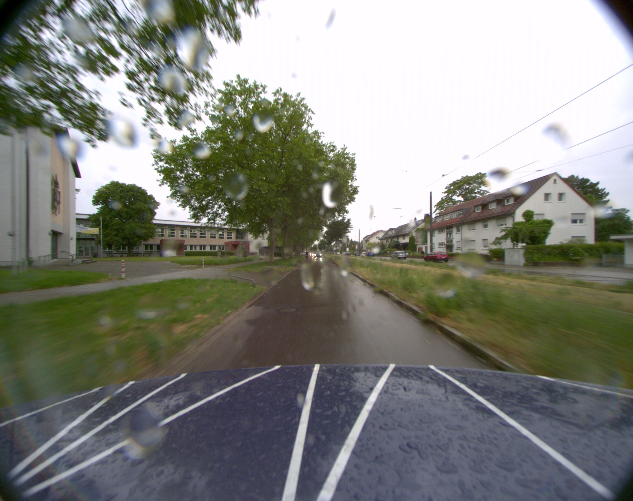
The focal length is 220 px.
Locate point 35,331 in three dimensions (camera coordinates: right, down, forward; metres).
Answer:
(-5.02, 1.39, 3.96)

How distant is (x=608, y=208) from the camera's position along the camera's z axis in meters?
50.8

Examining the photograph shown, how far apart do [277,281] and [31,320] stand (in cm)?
853

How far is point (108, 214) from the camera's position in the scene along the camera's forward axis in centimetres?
4103

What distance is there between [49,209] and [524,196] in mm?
52205

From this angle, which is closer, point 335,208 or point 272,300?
point 272,300

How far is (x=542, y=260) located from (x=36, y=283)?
33574 millimetres

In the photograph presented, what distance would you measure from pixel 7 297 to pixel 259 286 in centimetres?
779

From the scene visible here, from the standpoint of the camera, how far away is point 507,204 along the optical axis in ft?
98.9

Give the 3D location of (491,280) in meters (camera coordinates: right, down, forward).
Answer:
(9.16, 1.47, 11.71)

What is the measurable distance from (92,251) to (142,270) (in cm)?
4491

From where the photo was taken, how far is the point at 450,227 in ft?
135

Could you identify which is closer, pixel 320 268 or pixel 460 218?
pixel 320 268

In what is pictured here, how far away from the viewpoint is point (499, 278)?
12894 millimetres

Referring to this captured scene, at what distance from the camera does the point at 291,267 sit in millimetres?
21533

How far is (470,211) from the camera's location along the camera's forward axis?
38.1 meters

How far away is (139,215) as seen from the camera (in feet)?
147

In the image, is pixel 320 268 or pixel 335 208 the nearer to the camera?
pixel 320 268

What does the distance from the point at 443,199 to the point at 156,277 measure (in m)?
74.7

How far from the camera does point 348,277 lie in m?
13.7

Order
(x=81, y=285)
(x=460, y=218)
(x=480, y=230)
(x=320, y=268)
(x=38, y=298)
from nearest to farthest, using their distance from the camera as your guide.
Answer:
1. (x=38, y=298)
2. (x=81, y=285)
3. (x=320, y=268)
4. (x=480, y=230)
5. (x=460, y=218)

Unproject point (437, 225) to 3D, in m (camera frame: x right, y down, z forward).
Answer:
(24.42, -5.52, 45.17)

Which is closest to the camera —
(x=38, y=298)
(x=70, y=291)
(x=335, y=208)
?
(x=38, y=298)
